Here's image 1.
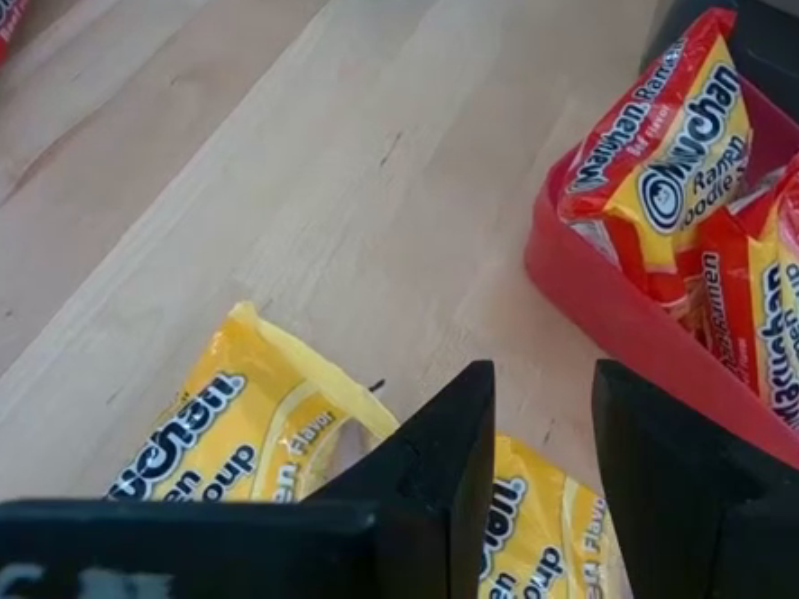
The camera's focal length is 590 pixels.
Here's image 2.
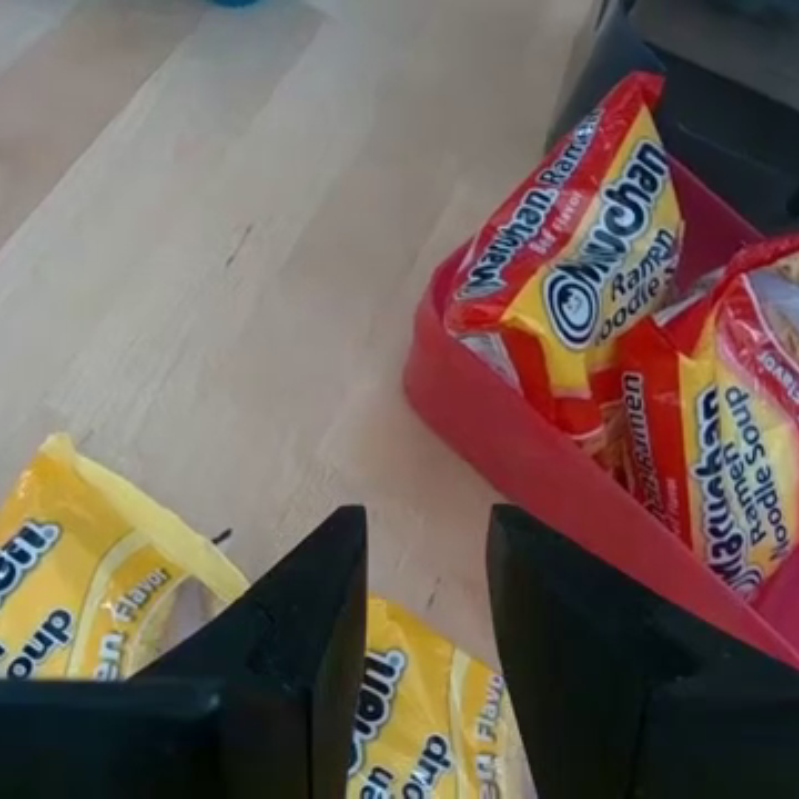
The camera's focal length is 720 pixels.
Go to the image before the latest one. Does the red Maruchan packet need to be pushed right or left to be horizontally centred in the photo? Left
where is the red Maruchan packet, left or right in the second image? Right
